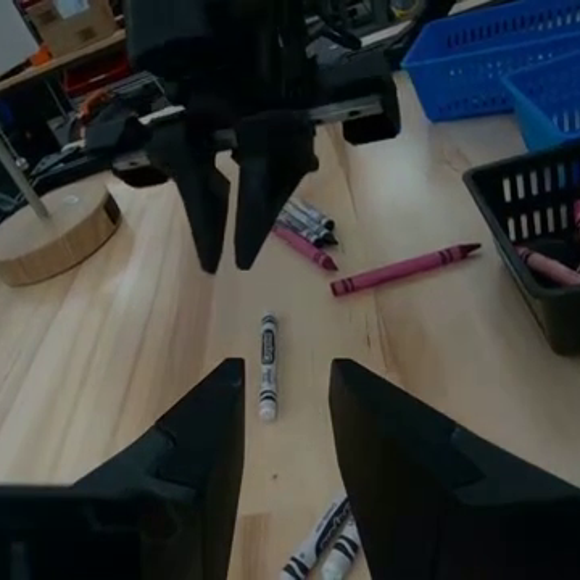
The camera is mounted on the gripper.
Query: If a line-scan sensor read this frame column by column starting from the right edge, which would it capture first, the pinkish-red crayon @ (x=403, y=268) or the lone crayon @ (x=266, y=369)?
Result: The pinkish-red crayon
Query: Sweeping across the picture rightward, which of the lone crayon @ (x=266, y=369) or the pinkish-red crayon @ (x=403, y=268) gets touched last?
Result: The pinkish-red crayon
